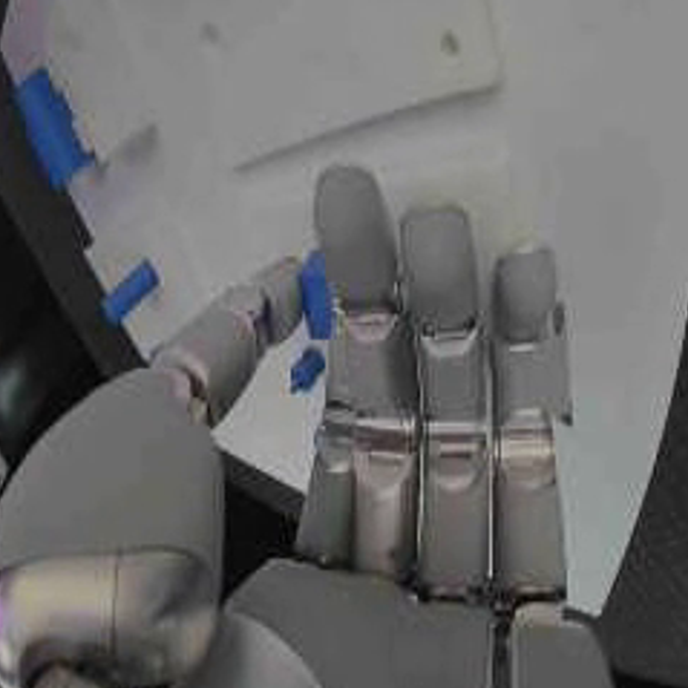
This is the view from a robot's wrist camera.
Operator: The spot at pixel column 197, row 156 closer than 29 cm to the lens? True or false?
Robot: True.
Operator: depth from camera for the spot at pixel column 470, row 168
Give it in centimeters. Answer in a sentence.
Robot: Relative to the camera, the spot at pixel column 470, row 168 sits at a depth of 10.8 cm.
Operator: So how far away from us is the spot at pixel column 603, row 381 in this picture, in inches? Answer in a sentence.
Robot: The distance from the camera to the spot at pixel column 603, row 381 is 4.8 in.
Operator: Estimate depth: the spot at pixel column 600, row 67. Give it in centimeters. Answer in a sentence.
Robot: The z-distance from the camera to the spot at pixel column 600, row 67 is 7.6 cm.
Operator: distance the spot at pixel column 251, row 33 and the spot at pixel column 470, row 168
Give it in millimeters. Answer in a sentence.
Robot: distance from the spot at pixel column 251, row 33 to the spot at pixel column 470, row 168 is roughly 78 mm
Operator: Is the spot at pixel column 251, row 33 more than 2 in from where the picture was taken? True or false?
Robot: True.
